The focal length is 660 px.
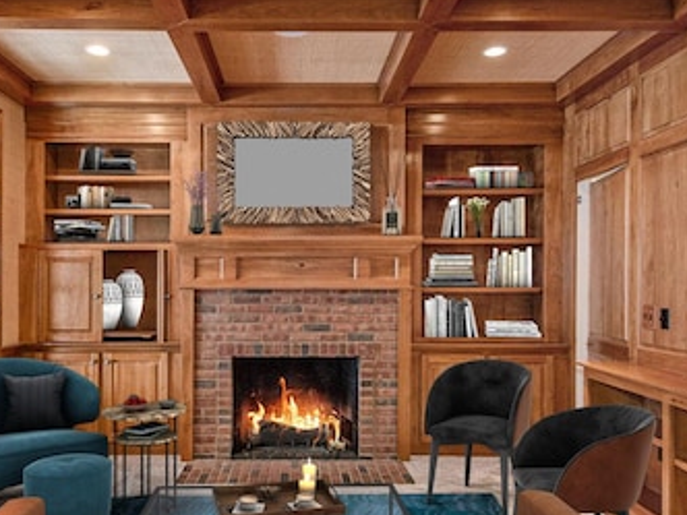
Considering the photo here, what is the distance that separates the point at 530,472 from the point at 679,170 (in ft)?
6.14

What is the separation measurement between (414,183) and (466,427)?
2.06 m

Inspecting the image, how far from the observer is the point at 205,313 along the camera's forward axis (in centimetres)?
505

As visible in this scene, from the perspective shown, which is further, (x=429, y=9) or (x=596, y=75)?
(x=596, y=75)

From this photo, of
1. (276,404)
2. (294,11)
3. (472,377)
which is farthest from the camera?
(276,404)

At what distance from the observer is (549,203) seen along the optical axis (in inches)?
213

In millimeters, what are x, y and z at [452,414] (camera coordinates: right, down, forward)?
(708, 1043, 4406)

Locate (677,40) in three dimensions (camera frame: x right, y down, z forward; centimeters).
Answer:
(183, -119, 384)

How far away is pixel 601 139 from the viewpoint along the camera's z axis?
4770 mm

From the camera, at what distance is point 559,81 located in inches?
205

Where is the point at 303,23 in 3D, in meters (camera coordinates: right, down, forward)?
(-0.22, -1.22, 3.51)

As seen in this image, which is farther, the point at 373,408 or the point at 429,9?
the point at 373,408

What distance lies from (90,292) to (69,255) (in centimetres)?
34

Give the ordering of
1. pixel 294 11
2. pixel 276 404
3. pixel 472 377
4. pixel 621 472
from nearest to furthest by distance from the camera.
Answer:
1. pixel 621 472
2. pixel 294 11
3. pixel 472 377
4. pixel 276 404

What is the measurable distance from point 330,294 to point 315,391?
0.83m

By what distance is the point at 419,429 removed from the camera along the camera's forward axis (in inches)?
206

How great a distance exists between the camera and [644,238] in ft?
13.7

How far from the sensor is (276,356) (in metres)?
5.12

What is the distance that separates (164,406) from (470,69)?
3129 mm

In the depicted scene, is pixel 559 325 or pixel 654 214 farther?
pixel 559 325

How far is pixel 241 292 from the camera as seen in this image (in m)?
5.08

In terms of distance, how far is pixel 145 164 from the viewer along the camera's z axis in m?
5.54

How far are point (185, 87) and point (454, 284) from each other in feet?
8.58
